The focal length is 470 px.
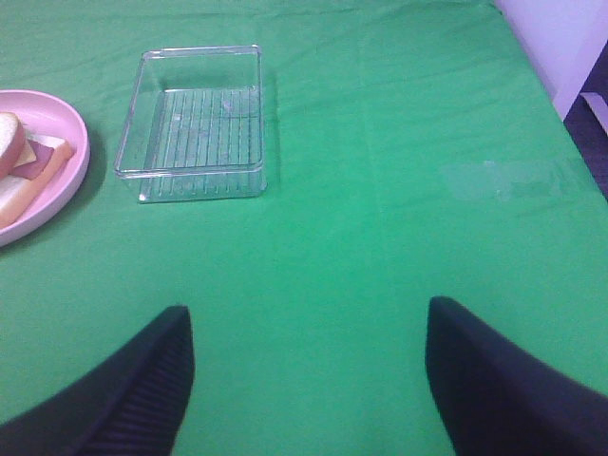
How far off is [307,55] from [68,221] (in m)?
0.340

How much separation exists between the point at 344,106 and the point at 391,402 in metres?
0.323

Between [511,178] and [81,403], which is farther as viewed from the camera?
[511,178]

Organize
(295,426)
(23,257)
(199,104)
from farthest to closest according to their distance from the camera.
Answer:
(199,104) > (23,257) > (295,426)

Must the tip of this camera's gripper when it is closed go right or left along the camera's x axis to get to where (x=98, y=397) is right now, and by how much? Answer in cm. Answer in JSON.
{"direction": "left", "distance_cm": 3.3}

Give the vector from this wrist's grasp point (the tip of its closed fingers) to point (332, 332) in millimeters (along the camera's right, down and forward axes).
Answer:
(22, 63, 252)

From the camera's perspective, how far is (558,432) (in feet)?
0.212

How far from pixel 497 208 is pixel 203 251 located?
27.4cm

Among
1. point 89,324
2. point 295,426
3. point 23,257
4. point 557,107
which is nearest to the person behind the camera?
point 295,426

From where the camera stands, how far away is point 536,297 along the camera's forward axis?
1.281ft

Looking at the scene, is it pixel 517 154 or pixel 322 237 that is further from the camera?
pixel 517 154

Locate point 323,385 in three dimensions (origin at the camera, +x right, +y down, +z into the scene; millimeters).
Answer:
(14, 127, 347)

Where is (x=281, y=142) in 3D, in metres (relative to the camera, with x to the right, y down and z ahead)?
(-0.024, -0.073, 0.503)

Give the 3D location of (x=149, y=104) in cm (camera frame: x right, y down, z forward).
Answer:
(-17.3, -11.9, 53.4)

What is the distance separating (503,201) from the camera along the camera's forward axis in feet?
1.484

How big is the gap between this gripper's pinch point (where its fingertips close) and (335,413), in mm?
243

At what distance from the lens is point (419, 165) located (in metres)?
0.482

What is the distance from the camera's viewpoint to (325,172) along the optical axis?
0.477 metres

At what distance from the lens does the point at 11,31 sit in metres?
0.628

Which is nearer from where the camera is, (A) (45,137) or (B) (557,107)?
(A) (45,137)

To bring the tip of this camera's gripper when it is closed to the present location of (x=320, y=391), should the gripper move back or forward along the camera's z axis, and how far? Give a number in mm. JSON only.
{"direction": "forward", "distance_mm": 224}

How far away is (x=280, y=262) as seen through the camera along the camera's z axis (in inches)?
16.22

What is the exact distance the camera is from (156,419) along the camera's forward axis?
0.093 m

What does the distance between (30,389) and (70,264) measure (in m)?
0.105

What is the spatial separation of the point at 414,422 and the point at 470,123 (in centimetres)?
32.6

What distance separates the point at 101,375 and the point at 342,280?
0.325 m

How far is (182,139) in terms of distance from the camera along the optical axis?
1.667 feet
